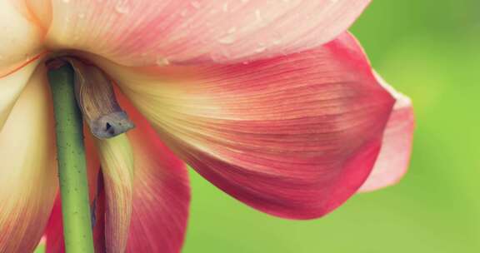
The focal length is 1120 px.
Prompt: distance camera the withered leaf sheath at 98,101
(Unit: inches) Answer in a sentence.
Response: From where the picture was taken, the withered leaf sheath at 98,101 is about 13.1 in away.

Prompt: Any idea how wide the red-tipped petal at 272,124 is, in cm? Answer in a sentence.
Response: The physical width of the red-tipped petal at 272,124 comes out to 4.9 cm.

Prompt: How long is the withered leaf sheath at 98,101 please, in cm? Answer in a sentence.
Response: From one end to the other, the withered leaf sheath at 98,101 is roughly 2.6 cm.

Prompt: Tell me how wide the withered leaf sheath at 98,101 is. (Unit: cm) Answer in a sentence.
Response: The withered leaf sheath at 98,101 has a width of 1.1 cm.

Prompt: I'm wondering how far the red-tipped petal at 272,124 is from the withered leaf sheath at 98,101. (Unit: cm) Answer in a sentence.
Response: A straight line from the withered leaf sheath at 98,101 to the red-tipped petal at 272,124 would be 5.5 cm long.

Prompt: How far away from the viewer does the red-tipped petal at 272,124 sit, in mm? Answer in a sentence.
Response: The estimated depth of the red-tipped petal at 272,124 from the camera is 351 mm.

